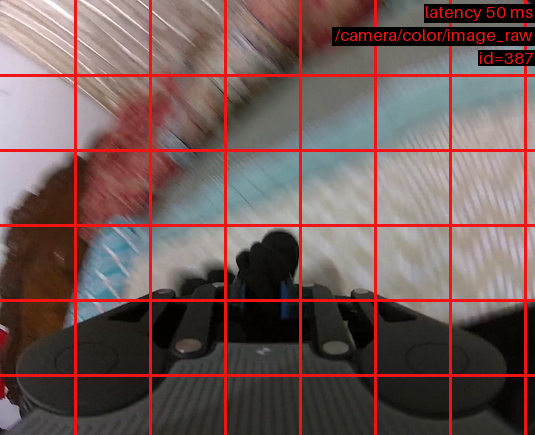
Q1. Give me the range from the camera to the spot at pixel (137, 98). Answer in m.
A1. 0.919m

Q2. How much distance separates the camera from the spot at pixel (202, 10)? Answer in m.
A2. 0.777m

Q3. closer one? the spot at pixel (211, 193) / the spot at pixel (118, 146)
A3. the spot at pixel (211, 193)

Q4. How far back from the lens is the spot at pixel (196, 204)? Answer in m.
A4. 0.494m

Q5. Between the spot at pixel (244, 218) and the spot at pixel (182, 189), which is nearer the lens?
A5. the spot at pixel (244, 218)

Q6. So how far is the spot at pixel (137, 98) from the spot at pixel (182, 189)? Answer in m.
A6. 0.660m

